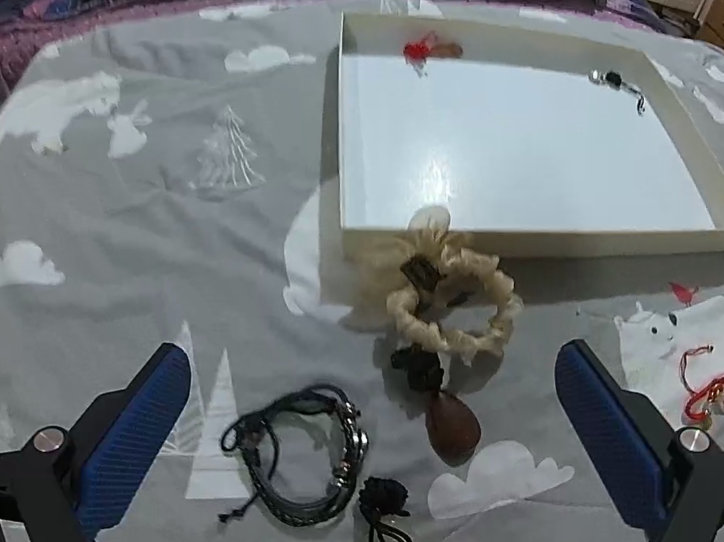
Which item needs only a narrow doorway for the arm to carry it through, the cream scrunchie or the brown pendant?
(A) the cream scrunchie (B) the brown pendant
(B) the brown pendant
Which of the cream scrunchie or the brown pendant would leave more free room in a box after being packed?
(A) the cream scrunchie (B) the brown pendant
(B) the brown pendant
